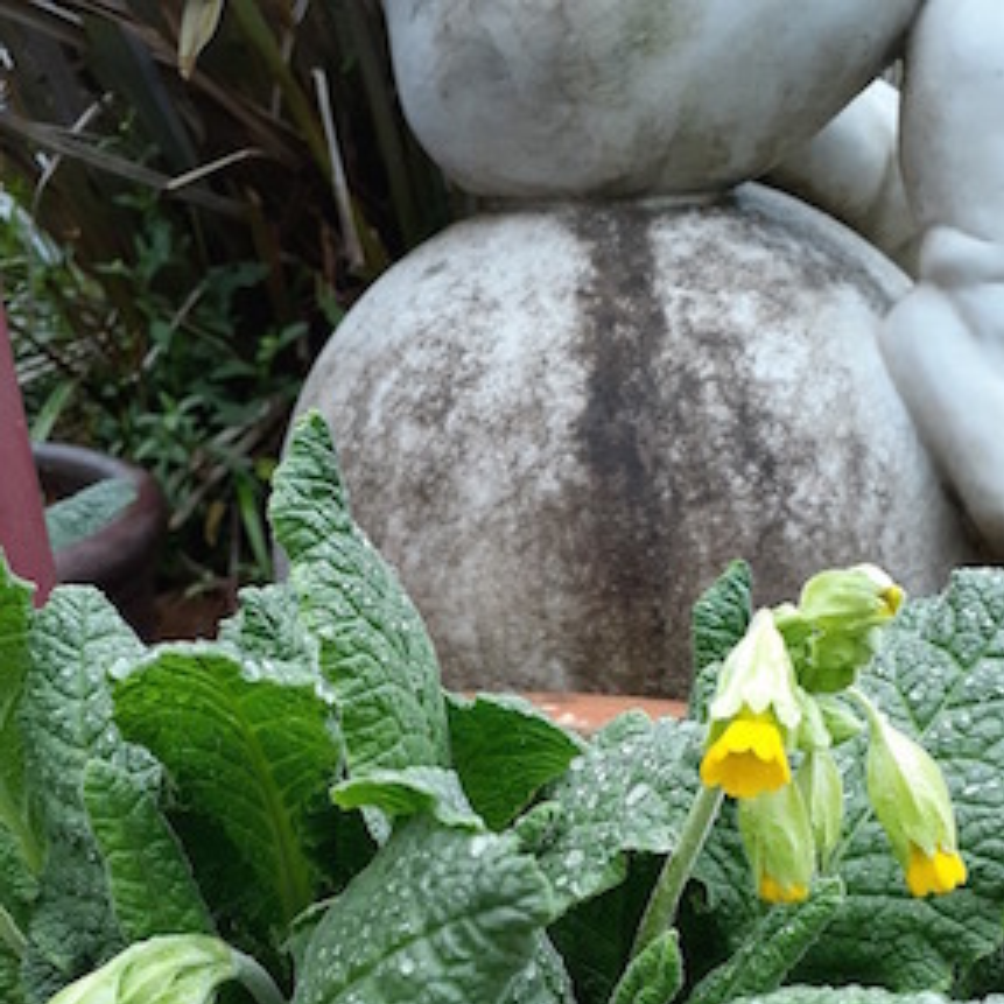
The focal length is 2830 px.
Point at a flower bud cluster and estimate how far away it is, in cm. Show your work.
Pixel: (802, 736)
Endpoints: (788, 606), (918, 897)
Size in pixels = sqrt((918 - 788)**2 + (897 - 606)**2) = 319 px
Real size ~ 6.1 cm
Depth = focal length * real size / size in pixels = 2830 * 6.1 / 319 = 54.1 cm
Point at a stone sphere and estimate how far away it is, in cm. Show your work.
Pixel: (624, 432)
Endpoints: (344, 460), (897, 397)
Size in pixels = sqrt((897 - 344)**2 + (460 - 397)**2) = 557 px
Real size ~ 18.1 cm
Depth = focal length * real size / size in pixels = 2830 * 18.1 / 557 = 92.0 cm
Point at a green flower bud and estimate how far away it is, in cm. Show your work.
Pixel: (914, 809)
Endpoints: (872, 708), (942, 890)
Size in pixels = sqrt((942 - 872)**2 + (890 - 708)**2) = 195 px
Real size ~ 3.8 cm
Depth = focal length * real size / size in pixels = 2830 * 3.8 / 195 = 55.1 cm
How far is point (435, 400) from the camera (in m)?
0.93
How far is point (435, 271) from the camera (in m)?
0.96
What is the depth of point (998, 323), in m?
0.91
